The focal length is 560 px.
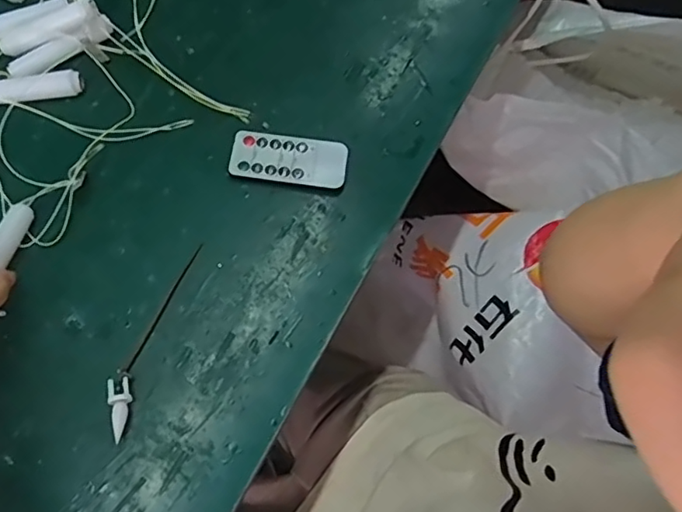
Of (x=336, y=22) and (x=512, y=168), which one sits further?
(x=512, y=168)

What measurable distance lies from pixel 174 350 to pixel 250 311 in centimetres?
5.6

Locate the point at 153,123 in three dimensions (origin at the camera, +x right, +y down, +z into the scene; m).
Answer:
(-0.146, -0.103, 0.417)

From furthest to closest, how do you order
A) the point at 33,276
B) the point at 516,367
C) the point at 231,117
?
the point at 516,367 → the point at 231,117 → the point at 33,276

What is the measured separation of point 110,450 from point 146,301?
9.7cm

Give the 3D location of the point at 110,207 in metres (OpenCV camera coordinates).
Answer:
(-0.168, -0.035, 0.388)

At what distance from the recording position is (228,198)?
403 mm

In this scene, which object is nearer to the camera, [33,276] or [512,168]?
[33,276]

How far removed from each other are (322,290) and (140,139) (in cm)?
18.0

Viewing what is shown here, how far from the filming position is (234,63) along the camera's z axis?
17.48 inches

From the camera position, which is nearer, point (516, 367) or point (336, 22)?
point (336, 22)

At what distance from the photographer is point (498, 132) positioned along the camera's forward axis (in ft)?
2.27

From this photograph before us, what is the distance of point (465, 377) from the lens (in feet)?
2.38

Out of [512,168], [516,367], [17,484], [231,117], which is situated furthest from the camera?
[512,168]

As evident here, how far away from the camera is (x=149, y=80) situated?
42.7 cm

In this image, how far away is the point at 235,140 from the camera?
41.3 cm

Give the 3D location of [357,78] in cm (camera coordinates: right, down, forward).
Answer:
(1.2, -14.3, 45.6)

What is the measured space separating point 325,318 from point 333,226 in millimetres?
67

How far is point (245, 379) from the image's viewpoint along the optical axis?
0.36 meters

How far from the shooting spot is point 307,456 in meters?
0.61

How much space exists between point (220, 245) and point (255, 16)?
0.21 meters

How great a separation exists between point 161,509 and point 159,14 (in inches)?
14.89

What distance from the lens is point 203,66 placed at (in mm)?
438
